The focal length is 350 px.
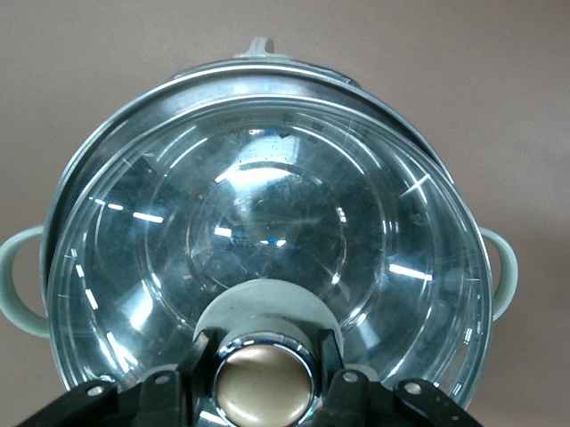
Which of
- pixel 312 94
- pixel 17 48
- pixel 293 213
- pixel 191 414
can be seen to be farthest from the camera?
pixel 17 48

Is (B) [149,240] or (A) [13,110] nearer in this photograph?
(B) [149,240]

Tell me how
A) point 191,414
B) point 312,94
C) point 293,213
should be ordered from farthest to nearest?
point 293,213 > point 312,94 > point 191,414

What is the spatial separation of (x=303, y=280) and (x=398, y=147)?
9.0 centimetres

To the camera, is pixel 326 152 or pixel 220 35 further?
pixel 220 35

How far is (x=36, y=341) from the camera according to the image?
0.338 m

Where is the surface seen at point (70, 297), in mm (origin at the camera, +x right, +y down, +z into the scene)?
(-120, 45, 190)

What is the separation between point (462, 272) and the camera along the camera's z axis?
0.619ft

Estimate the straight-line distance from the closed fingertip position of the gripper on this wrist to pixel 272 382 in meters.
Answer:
0.036

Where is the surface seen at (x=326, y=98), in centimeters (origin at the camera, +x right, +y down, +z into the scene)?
(1.9, -5.8, 16.8)

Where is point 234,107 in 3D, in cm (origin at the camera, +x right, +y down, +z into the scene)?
(-2.6, -5.4, 16.7)

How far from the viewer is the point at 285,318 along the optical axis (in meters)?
0.149

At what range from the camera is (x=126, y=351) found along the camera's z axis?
200 millimetres

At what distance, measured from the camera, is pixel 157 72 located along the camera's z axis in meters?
0.289

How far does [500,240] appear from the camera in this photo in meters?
0.203

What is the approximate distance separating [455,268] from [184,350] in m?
0.159

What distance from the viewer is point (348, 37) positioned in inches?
11.40

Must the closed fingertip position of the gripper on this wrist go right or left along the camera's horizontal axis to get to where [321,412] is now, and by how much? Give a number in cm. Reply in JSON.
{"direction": "right", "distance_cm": 1.9}

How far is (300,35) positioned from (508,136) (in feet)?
0.684

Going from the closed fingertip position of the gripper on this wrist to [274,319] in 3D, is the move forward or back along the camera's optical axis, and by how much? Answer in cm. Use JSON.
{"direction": "back", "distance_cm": 2.3}

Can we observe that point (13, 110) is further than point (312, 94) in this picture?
Yes

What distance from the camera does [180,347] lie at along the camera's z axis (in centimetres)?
19.6

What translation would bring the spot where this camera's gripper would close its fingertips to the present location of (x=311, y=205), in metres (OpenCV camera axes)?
(0.023, -0.069, 0.029)

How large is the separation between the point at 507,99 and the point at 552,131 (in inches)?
2.13

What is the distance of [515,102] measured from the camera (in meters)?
0.306

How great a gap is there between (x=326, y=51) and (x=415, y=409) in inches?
10.83

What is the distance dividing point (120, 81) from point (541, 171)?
0.387 meters
